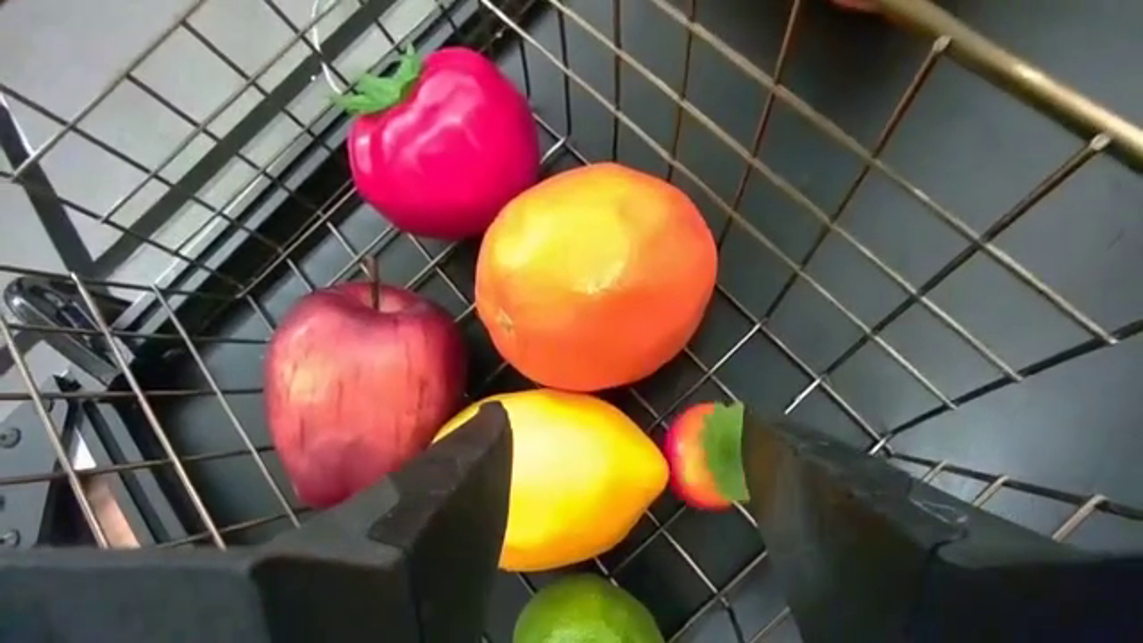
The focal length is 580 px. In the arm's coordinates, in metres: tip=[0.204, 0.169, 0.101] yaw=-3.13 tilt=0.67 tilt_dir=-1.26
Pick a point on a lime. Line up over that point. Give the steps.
Lime: at (588, 613)
Where the gripper would land: (664, 454)
Offset right in the picture: about -0.023 m
Offset up in the picture: about -0.046 m
Picture right, in the arm's axes = (cos(yaw), sin(yaw)) = (cos(-3.13), sin(-3.13)) = (-1.000, -0.012)
Picture up, in the arm's axes = (-sin(yaw), cos(yaw)) = (0.012, -1.000)
Move = offset right * picture right + offset up * picture up = -0.023 * (-1.000, -0.012) + (-0.046) * (0.012, -1.000) = (0.022, 0.046) m
Target = tip + move = (0.204, 0.169) + (0.022, 0.046) = (0.226, 0.215) m
Distance to move = sqrt(0.022^2 + 0.046^2) = 0.051 m
Lined up before moving (within 0.02 m)? 0.051 >= 0.02, so no
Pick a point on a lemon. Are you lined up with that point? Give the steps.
Lemon: at (568, 472)
Where the gripper would land: (664, 454)
Offset right in the picture: about -0.025 m
Offset up in the picture: about -0.006 m
Picture right, in the arm's axes = (cos(yaw), sin(yaw)) = (cos(-3.13), sin(-3.13)) = (-1.000, -0.012)
Picture up, in the arm's axes = (-sin(yaw), cos(yaw)) = (0.012, -1.000)
Move = offset right * picture right + offset up * picture up = -0.025 * (-1.000, -0.012) + (-0.006) * (0.012, -1.000) = (0.025, 0.006) m
Target = tip + move = (0.204, 0.169) + (0.025, 0.006) = (0.229, 0.175) m
Distance to move = sqrt(0.025^2 + 0.006^2) = 0.026 m
Lined up (within 0.02 m)? 0.026 >= 0.02, so no
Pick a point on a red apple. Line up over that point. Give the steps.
Red apple: at (361, 388)
Where the gripper would land: (664, 454)
Offset right in the picture: about -0.087 m
Offset up in the picture: about 0.018 m
Picture right, in the arm's axes = (cos(yaw), sin(yaw)) = (cos(-3.13), sin(-3.13)) = (-1.000, -0.012)
Picture up, in the arm's axes = (-sin(yaw), cos(yaw)) = (0.012, -1.000)
Move = offset right * picture right + offset up * picture up = -0.087 * (-1.000, -0.012) + 0.018 * (0.012, -1.000) = (0.087, -0.017) m
Target = tip + move = (0.204, 0.169) + (0.087, -0.017) = (0.291, 0.152) m
Distance to move = sqrt(0.087^2 + (-0.017)^2) = 0.089 m
Lined up before moving (within 0.02 m)? 0.089 >= 0.02, so no
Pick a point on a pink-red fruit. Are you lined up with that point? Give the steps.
Pink-red fruit: at (443, 140)
Where the gripper would land: (664, 454)
Offset right in the picture: about -0.067 m
Offset up in the picture: about 0.103 m
Picture right, in the arm's axes = (cos(yaw), sin(yaw)) = (cos(-3.13), sin(-3.13)) = (-1.000, -0.012)
Picture up, in the arm's axes = (-sin(yaw), cos(yaw)) = (0.012, -1.000)
Move = offset right * picture right + offset up * picture up = -0.067 * (-1.000, -0.012) + 0.103 * (0.012, -1.000) = (0.068, -0.102) m
Target = tip + move = (0.204, 0.169) + (0.068, -0.102) = (0.272, 0.067) m
Distance to move = sqrt(0.068^2 + (-0.102)^2) = 0.123 m
Lined up (within 0.02 m)? 0.123 >= 0.02, so no
